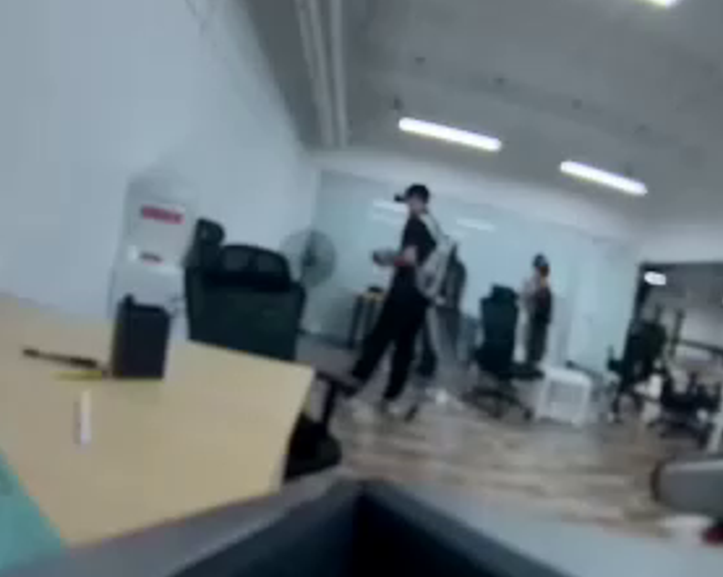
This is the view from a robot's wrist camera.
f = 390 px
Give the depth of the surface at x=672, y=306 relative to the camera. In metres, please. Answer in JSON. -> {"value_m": 4.75}
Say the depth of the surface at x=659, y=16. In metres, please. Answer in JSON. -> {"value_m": 2.52}
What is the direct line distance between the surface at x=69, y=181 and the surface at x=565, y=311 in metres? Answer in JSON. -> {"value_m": 5.67}
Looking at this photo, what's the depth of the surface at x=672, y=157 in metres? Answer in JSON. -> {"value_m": 4.56}
